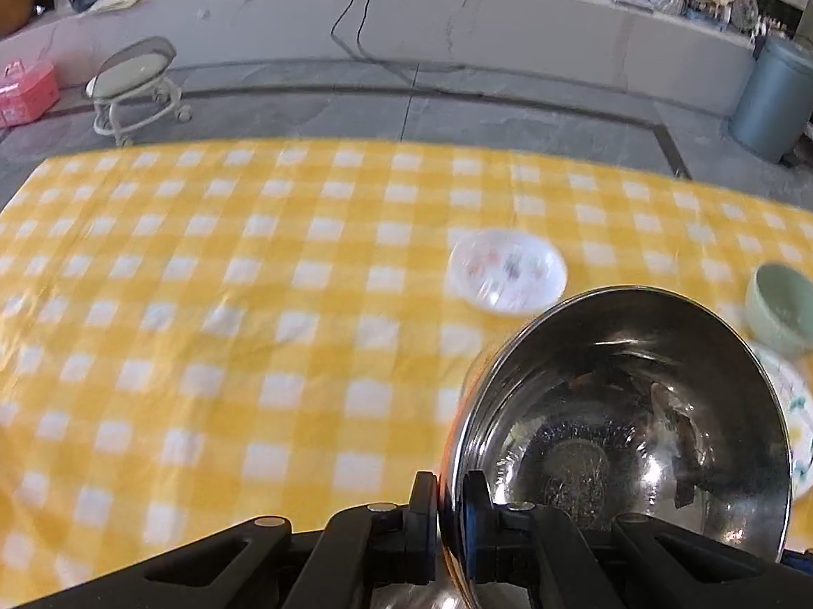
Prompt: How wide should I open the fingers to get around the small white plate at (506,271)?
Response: 9.6 cm

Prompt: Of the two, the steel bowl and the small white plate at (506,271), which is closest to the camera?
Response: The steel bowl

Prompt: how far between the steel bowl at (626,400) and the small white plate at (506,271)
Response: 26.2 cm

